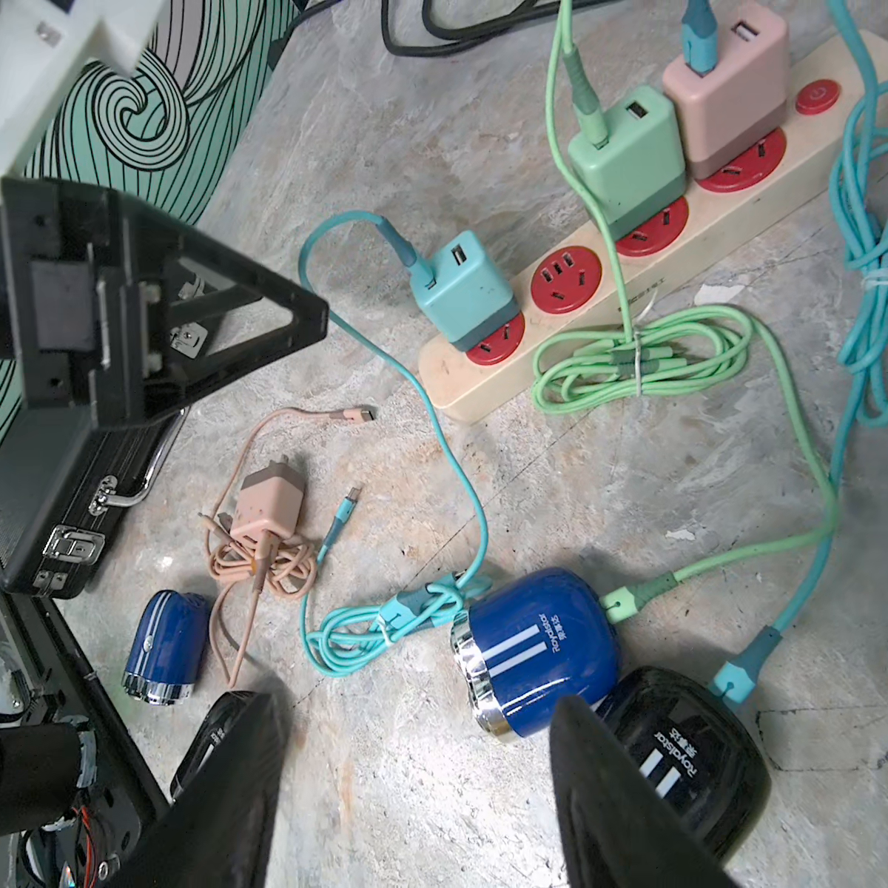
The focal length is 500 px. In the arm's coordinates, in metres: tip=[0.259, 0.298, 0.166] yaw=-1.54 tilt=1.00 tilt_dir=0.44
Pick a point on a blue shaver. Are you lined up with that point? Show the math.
Blue shaver: at (539, 647)
Going straight down, the gripper lands at: (602, 701)
Offset right in the image ≈ -0.015 m
Offset up in the image ≈ 0.019 m
Image right, in the arm's axes = (cos(yaw), sin(yaw)) = (cos(-1.54), sin(-1.54)) = (0.031, -1.000)
Image up, in the arm's axes = (-sin(yaw), cos(yaw)) = (1.000, 0.031)
Move = offset right × image right + offset up × image up = -0.015 × (0.031, -1.000) + 0.019 × (1.000, 0.031) = (0.019, 0.016) m
Goal = tip + move = (0.259, 0.298) + (0.019, 0.016) = (0.278, 0.314) m
Distance to move = √(0.019² + 0.016²) = 0.025 m
Lined up (within 0.02 m)? 0.025 ≥ 0.02, so no
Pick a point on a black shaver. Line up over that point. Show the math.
Black shaver: at (676, 762)
Going straight down, the gripper lands at: (602, 701)
Offset right in the image ≈ 0.029 m
Offset up in the image ≈ -0.017 m
Image right, in the arm's axes = (cos(yaw), sin(yaw)) = (cos(-1.54), sin(-1.54)) = (0.031, -1.000)
Image up, in the arm's axes = (-sin(yaw), cos(yaw)) = (1.000, 0.031)
Move = offset right × image right + offset up × image up = 0.029 × (0.031, -1.000) + (-0.017) × (1.000, 0.031) = (-0.016, -0.030) m
Goal = tip + move = (0.259, 0.298) + (-0.016, -0.030) = (0.243, 0.268) m
Distance to move = √((-0.016)² + (-0.030)²) = 0.034 m
Already lined up (within 0.02 m)? 0.034 ≥ 0.02, so no
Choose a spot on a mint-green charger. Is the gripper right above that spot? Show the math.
Mint-green charger: at (626, 149)
Going straight down, the gripper lands at: (602, 701)
Offset right in the image ≈ 0.057 m
Offset up in the image ≈ 0.199 m
Image right, in the arm's axes = (cos(yaw), sin(yaw)) = (cos(-1.54), sin(-1.54)) = (0.031, -1.000)
Image up, in the arm's axes = (-sin(yaw), cos(yaw)) = (1.000, 0.031)
Move = offset right × image right + offset up × image up = 0.057 × (0.031, -1.000) + 0.199 × (1.000, 0.031) = (0.201, -0.051) m
Goal = tip + move = (0.259, 0.298) + (0.201, -0.051) = (0.460, 0.247) m
Distance to move = √(0.201² + (-0.051)²) = 0.207 m
Lined up (within 0.02 m)? 0.207 ≥ 0.02, so no
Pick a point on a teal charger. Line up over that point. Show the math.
Teal charger: at (460, 288)
Going straight down, the gripper lands at: (602, 701)
Offset right in the image ≈ -0.025 m
Offset up in the image ≈ 0.170 m
Image right, in the arm's axes = (cos(yaw), sin(yaw)) = (cos(-1.54), sin(-1.54)) = (0.031, -1.000)
Image up, in the arm's axes = (-sin(yaw), cos(yaw)) = (1.000, 0.031)
Move = offset right × image right + offset up × image up = -0.025 × (0.031, -1.000) + 0.170 × (1.000, 0.031) = (0.169, 0.030) m
Goal = tip + move = (0.259, 0.298) + (0.169, 0.030) = (0.428, 0.328) m
Distance to move = √(0.169² + 0.030²) = 0.172 m
Already lined up (within 0.02 m)? 0.172 ≥ 0.02, so no
